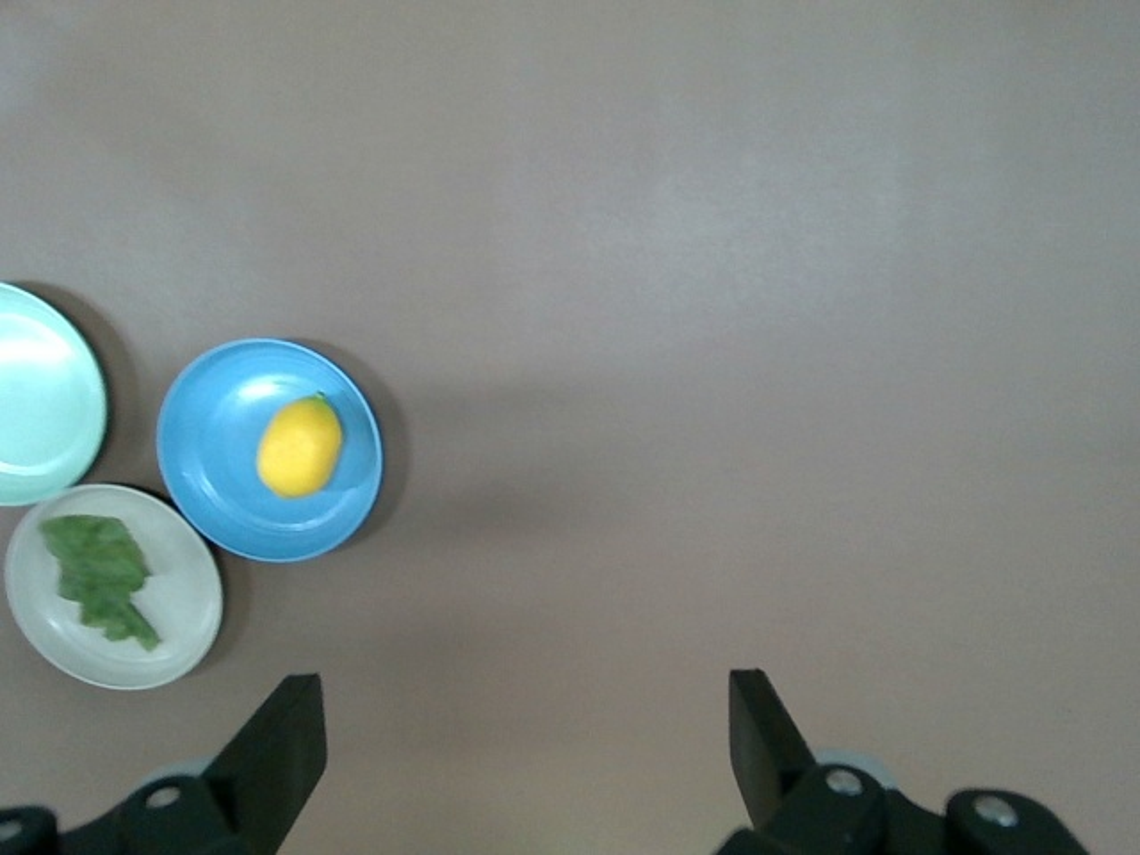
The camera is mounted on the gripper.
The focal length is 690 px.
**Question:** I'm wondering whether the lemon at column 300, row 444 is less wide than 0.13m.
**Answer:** yes

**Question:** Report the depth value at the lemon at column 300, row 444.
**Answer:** about 0.560m

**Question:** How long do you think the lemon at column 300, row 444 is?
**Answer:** about 0.089m

